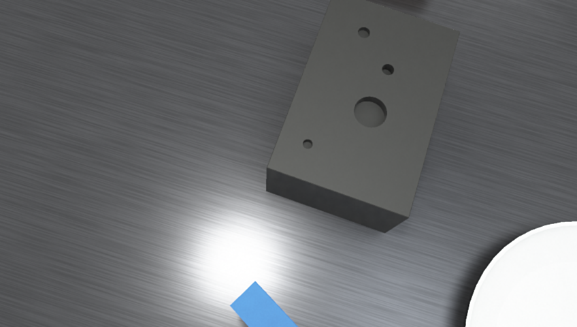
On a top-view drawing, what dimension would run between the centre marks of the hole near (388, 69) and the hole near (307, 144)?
Roughly 10 centimetres
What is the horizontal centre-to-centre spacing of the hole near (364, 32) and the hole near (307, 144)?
Roughly 11 centimetres
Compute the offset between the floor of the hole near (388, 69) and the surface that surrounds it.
Roughly 1 centimetre
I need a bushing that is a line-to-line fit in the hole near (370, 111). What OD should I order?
Roughly 3 centimetres
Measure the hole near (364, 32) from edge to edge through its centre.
Roughly 1 centimetre
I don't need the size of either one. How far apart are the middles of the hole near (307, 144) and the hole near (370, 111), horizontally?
Roughly 6 centimetres
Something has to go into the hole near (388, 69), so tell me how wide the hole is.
Roughly 1 centimetre
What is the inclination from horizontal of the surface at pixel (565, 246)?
Roughly 26 deg
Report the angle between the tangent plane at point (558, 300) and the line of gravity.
Roughly 90 deg
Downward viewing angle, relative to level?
Roughly 73 deg
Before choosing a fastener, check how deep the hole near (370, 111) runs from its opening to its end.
Roughly 1 centimetre
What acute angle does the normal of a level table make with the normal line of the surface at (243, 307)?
Roughly 0 deg
